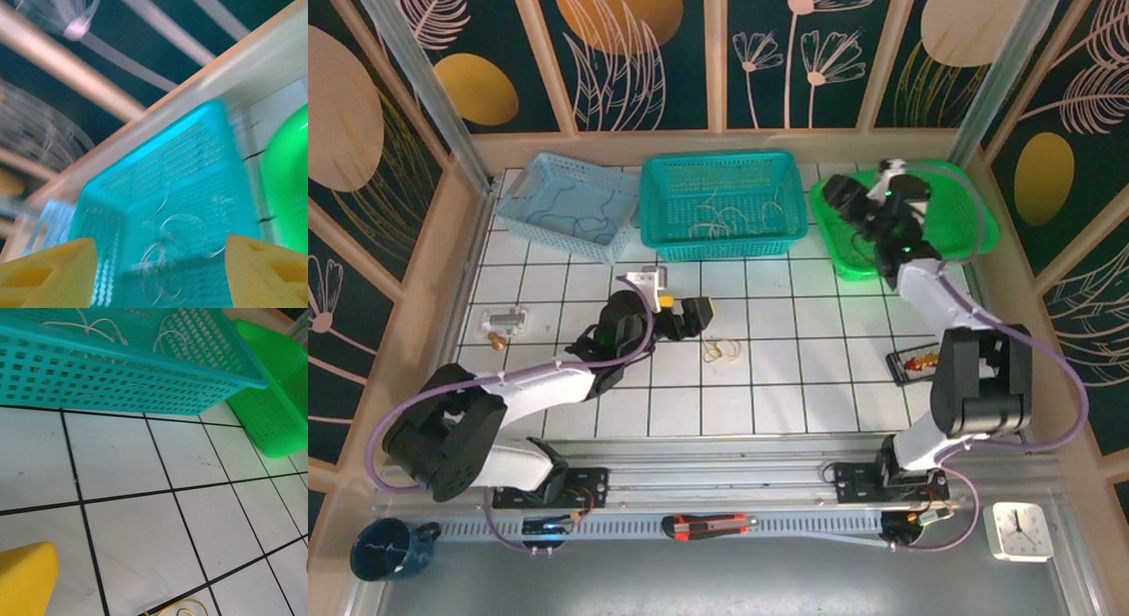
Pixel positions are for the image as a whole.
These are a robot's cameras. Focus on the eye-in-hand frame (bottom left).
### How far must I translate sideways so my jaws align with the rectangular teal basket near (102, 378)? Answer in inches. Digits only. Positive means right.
-2.7

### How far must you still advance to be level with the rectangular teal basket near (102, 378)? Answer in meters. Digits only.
0.164

